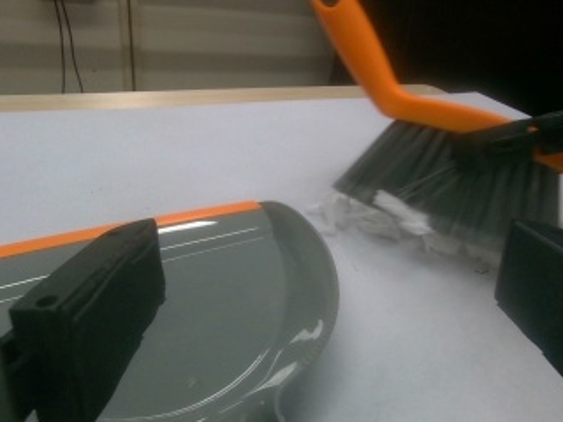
> Guess how far the spot at pixel <417, 243> is from the lens. (in mm)
272 mm
> Where along the depth axis is the spot at pixel <6, 36>, counting from the camera? (in mm)
1104 mm
> Give the depth of the spot at pixel <537, 130> relative to the camera. (in mm)
197 mm
